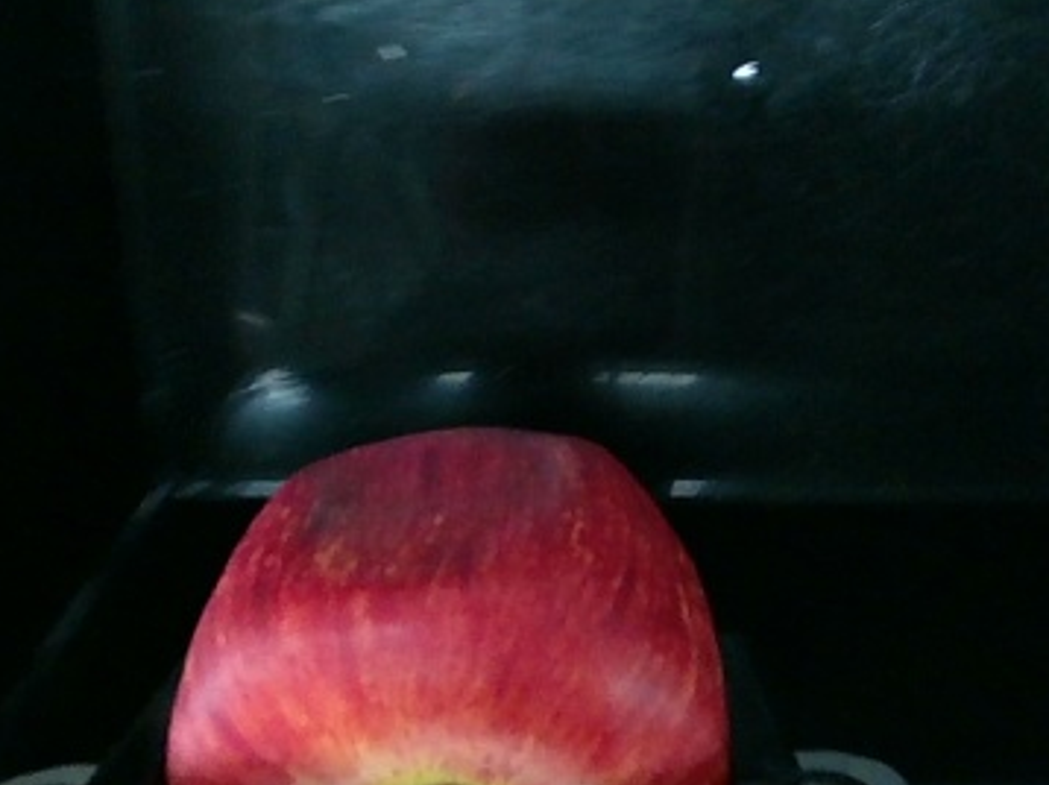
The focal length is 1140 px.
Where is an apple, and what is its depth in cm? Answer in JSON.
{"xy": [452, 716], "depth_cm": 11.9}
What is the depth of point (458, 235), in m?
0.28
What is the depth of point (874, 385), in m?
0.29
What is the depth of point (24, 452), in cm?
23.1
